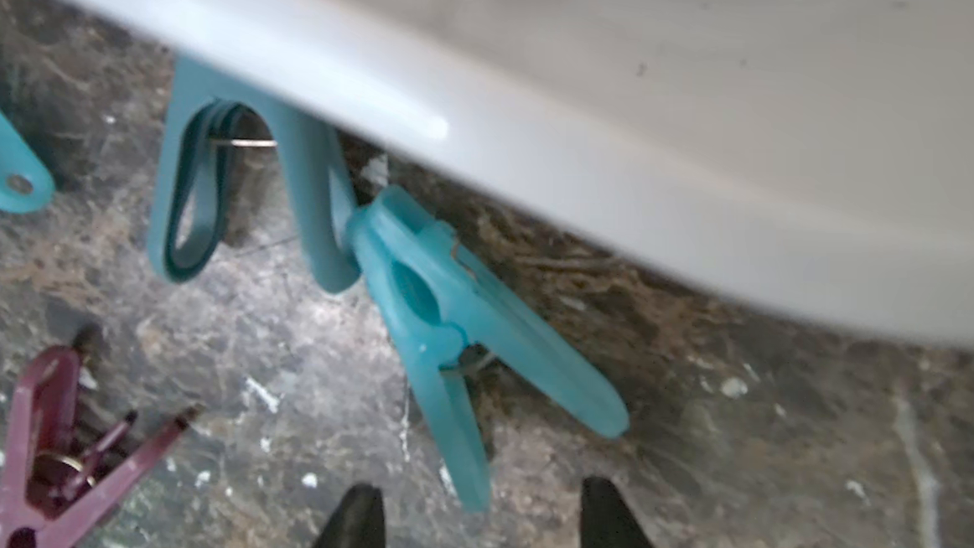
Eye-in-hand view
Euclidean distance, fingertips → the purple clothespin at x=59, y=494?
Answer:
around 93 mm
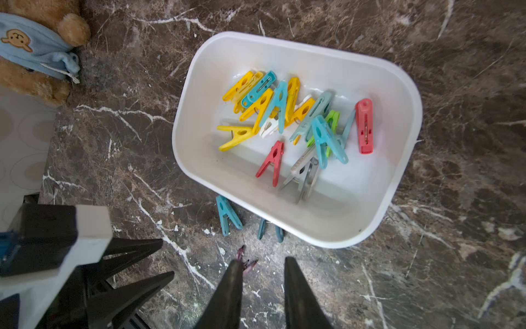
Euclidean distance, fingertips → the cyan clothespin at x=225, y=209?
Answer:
around 182 mm
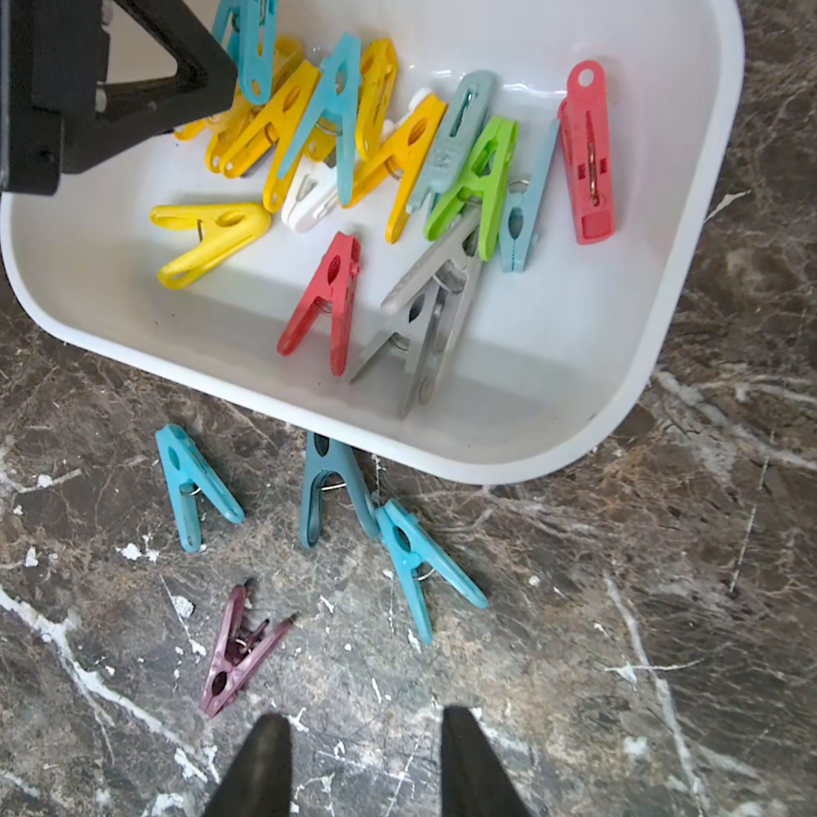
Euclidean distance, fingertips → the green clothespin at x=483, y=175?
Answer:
around 194 mm
